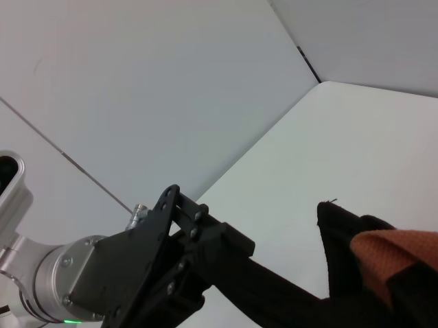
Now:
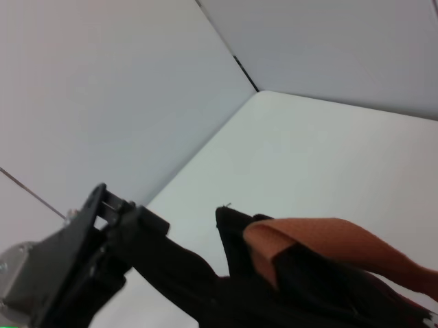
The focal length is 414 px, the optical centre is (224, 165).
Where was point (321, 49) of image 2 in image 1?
[395, 34]
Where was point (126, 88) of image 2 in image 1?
[185, 77]
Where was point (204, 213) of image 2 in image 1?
[260, 207]
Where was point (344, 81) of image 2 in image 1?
[419, 70]
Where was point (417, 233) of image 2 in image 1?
out of view
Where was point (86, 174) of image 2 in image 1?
[143, 162]
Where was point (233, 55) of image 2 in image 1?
[297, 46]
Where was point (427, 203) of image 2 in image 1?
out of view
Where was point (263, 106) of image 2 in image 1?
[326, 97]
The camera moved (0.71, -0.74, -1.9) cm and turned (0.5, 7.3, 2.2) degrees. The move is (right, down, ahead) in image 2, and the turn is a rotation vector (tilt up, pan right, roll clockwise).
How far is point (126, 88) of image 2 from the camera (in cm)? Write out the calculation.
In image 1: (185, 77)
Lens distortion: small
Without the rotation = (185, 77) rotated by (-0.5, -7.3, -2.2) degrees = (128, 82)
Parallax in y = 82 - 88 = -6 px, too small to triangulate
Depth ~ 66.7 cm
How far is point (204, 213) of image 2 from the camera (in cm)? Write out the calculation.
In image 1: (260, 207)
Lens distortion: small
Without the rotation = (260, 207) rotated by (-0.5, -7.3, -2.2) degrees = (209, 210)
Parallax in x = 209 - 204 = 5 px, too small to triangulate
Depth ~ 61.4 cm
